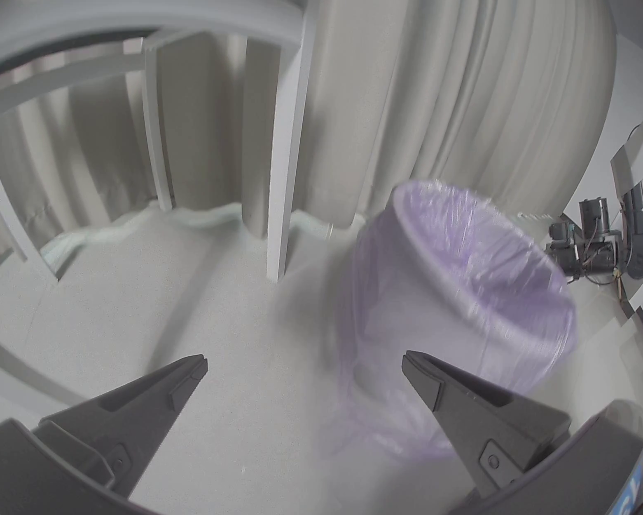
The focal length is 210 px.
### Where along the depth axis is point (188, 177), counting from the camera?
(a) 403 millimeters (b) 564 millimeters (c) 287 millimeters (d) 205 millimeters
a

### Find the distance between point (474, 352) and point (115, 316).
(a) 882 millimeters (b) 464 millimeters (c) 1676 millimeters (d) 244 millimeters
b

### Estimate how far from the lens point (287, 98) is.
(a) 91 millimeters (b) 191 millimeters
b

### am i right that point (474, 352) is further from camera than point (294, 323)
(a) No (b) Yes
a

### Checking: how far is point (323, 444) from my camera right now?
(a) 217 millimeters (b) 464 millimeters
a

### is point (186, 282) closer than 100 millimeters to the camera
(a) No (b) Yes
a

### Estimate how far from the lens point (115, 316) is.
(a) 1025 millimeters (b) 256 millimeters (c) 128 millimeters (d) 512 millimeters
b

